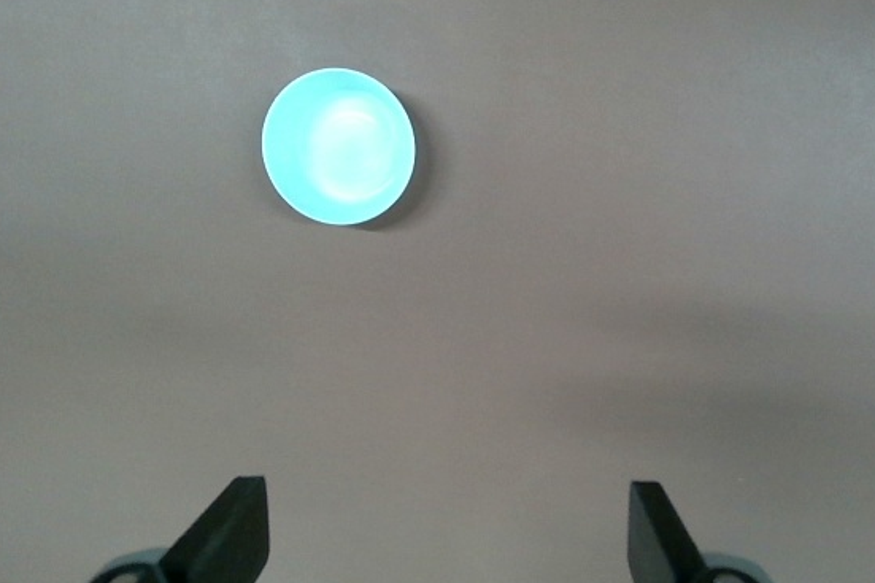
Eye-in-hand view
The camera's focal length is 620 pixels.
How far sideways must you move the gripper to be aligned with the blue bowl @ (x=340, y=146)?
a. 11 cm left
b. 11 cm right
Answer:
a
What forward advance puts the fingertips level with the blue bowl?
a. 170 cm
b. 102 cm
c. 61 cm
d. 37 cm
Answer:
d
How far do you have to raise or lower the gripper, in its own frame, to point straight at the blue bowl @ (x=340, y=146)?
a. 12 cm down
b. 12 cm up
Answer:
b
